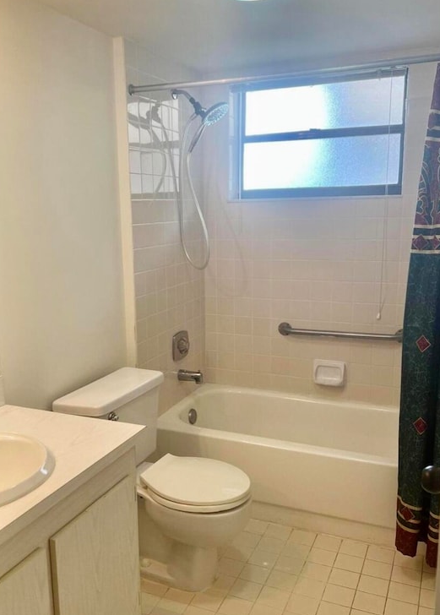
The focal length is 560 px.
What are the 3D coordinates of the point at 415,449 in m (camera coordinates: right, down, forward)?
(0.78, 0.57, 2.26)

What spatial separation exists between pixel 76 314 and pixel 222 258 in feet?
4.09

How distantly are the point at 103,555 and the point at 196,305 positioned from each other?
73.4 inches

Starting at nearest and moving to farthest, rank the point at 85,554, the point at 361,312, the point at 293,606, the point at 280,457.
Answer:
1. the point at 85,554
2. the point at 293,606
3. the point at 280,457
4. the point at 361,312

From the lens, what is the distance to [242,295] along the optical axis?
10.8 feet

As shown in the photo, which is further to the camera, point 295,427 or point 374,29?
point 295,427

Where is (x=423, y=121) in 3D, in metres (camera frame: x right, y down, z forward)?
(1.00, -0.92, 2.80)

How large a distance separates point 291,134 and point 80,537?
7.91ft

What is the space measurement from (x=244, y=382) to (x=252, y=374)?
75mm

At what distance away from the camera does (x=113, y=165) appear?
2.47m

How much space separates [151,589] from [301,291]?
171cm

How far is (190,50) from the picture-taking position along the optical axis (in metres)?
2.65

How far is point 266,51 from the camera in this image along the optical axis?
2.67 m

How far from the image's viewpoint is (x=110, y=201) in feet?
8.07

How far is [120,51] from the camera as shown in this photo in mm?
2414

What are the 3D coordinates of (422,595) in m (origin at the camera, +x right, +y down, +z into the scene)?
(0.79, 1.12, 2.18)

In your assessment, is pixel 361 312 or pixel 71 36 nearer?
pixel 71 36

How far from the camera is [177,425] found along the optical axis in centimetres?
279

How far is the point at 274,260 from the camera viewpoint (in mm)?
3195

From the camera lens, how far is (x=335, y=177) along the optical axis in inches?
120

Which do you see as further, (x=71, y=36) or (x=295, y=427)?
(x=295, y=427)

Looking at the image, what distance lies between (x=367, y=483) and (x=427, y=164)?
1365 millimetres

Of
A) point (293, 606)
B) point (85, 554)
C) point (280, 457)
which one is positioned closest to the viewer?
point (85, 554)
